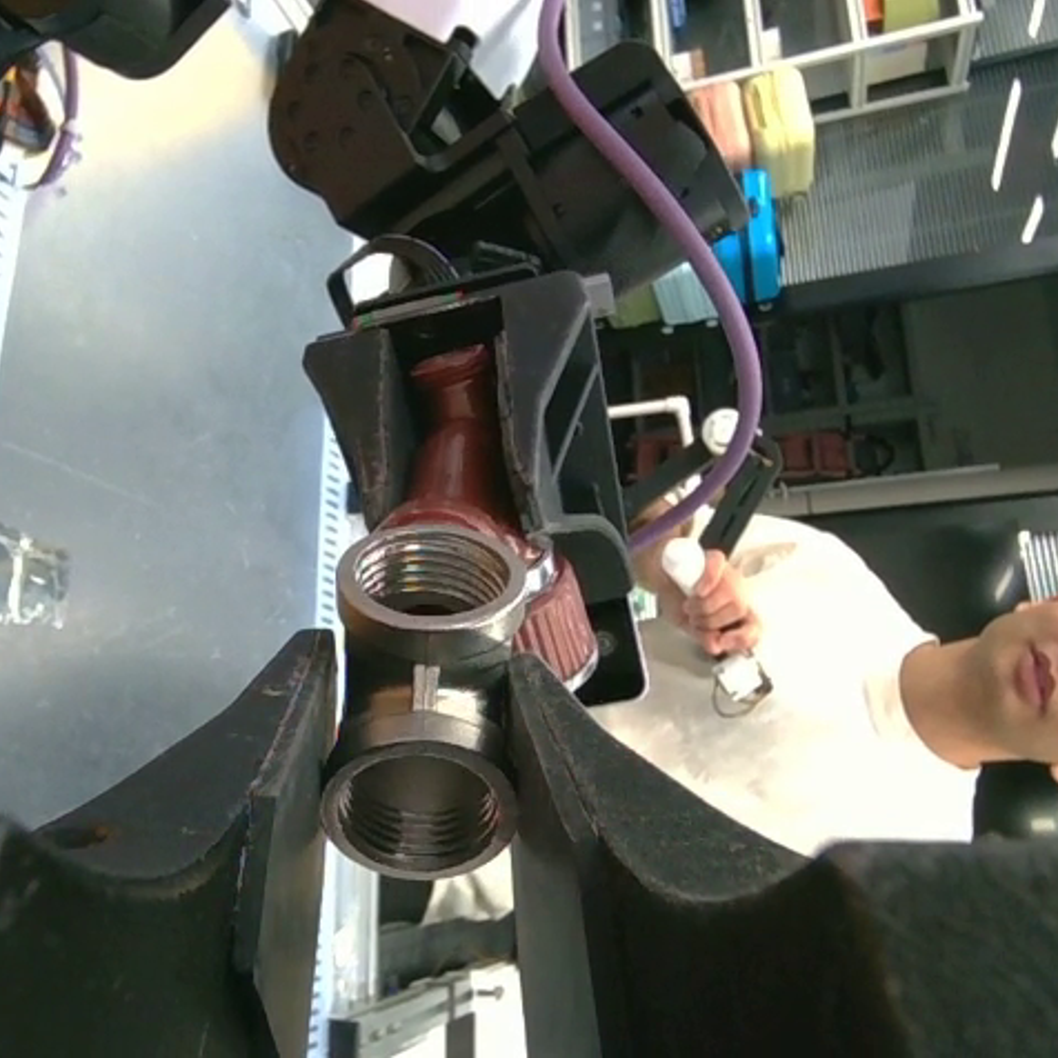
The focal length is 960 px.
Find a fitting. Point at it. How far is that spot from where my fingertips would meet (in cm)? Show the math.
Where the fingertips would meet: pixel (419, 654), depth ≈ 14.9 cm
Fitting: pixel (430, 579), depth ≈ 13.3 cm
Ahead = object depth - fingertip depth = 13.3 - 14.9 = -1.6 cm
Right of the fingertips ≈ 0.2 cm
Down from the fingertips ≈ -1.2 cm
Straight-line distance = √(ahead² + right² + down²) = √((-1.6)² + 0.2² + (-1.2)²) = 2.0 cm
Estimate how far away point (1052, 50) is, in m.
3.95
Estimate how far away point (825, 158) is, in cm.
424.3
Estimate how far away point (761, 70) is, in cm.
397.2
